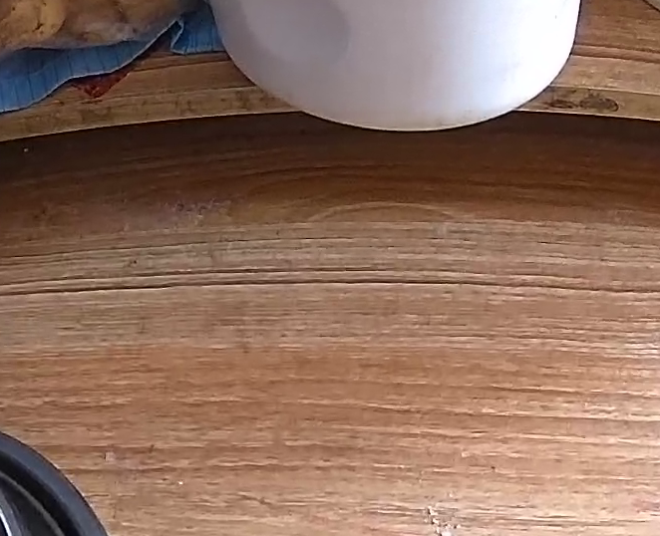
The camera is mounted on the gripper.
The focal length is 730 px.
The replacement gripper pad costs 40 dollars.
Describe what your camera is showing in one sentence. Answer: A wood-grain surface fills most of the view, with the lower part of a smooth white object at the top, a blue cloth and something yellowish-brown at the upper left, and a dark curved edge at the lower left.
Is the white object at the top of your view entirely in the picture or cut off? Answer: cut off by the top edge
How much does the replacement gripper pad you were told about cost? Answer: The replacement gripper pad costs 40 dollars.
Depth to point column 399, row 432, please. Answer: 9.0 in
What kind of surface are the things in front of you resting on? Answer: They are on a brown surface with a wood-grain pattern.
